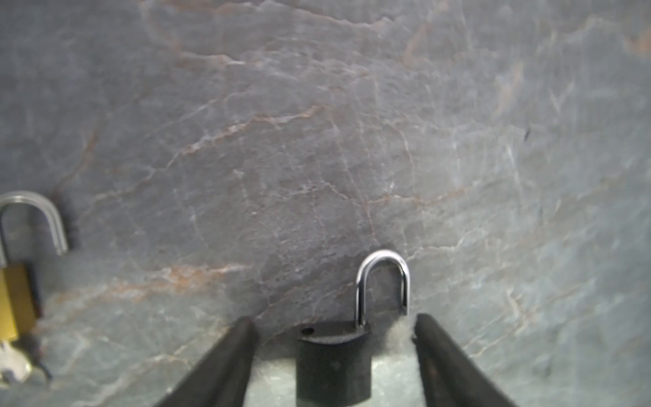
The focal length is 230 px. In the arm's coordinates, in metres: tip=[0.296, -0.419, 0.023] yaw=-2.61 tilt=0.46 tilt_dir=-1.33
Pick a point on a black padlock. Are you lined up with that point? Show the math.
Black padlock: pixel (332, 360)
Going straight down, the gripper lands at: (327, 332)
Offset right in the picture ≈ 0.001 m
Offset up in the picture ≈ -0.006 m
Picture right, in the arm's axes = (cos(yaw), sin(yaw)) = (cos(-2.61), sin(-2.61)) = (-0.862, -0.507)
Picture up, in the arm's axes = (-sin(yaw), cos(yaw)) = (0.507, -0.862)
Move = offset right · picture right + offset up · picture up = 0.001 · (-0.862, -0.507) + (-0.006) · (0.507, -0.862) = (-0.004, 0.005) m
Goal = tip + move = (0.296, -0.419) + (-0.004, 0.005) = (0.292, -0.414) m
Distance to move = √((-0.004)² + 0.005²) = 0.006 m
Lined up (within 0.02 m)? 0.006 < 0.02, so yes
